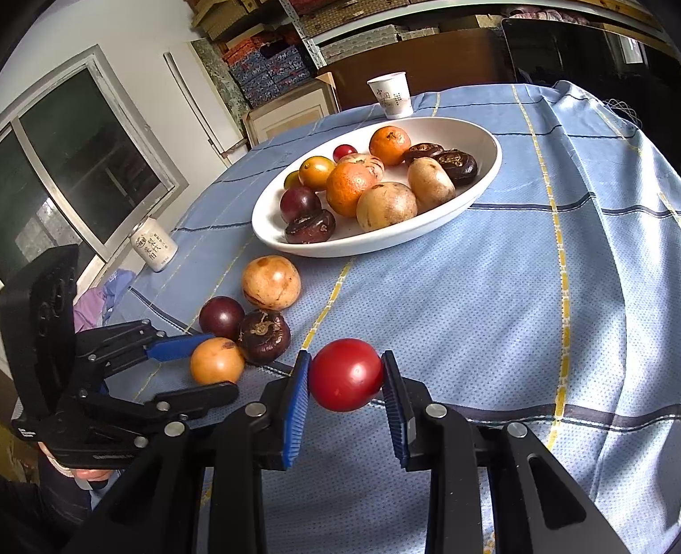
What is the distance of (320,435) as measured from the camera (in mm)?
131

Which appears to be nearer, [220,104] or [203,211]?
[203,211]

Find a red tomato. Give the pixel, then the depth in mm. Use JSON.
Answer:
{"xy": [346, 374], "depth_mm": 101}

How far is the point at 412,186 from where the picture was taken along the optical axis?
0.191 meters

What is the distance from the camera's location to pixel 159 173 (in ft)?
3.947

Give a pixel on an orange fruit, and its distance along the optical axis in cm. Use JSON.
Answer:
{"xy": [218, 360], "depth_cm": 16.4}

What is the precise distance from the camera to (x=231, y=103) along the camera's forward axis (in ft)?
4.552

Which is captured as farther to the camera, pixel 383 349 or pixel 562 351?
pixel 383 349

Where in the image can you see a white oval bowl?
[487,173]

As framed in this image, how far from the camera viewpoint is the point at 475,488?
43mm

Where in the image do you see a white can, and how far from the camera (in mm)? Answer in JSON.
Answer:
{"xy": [152, 251], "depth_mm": 386}

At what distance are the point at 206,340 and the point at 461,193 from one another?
23.0 cm

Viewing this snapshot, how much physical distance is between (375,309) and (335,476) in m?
0.106

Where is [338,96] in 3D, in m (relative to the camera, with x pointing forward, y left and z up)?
(1.181, 0.017, 0.918)

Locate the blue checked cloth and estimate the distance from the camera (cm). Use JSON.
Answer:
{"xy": [568, 297], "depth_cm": 11.8}

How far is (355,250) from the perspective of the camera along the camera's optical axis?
0.184 metres

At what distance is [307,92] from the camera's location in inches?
46.75

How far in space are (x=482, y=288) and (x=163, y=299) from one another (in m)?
0.389

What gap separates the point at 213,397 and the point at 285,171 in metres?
0.278

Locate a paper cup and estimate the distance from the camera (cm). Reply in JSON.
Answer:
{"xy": [391, 94], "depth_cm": 40.0}

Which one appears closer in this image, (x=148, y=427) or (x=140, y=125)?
(x=148, y=427)

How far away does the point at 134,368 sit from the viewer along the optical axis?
0.247 meters

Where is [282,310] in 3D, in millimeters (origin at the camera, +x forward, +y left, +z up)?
(209, 45, -26)
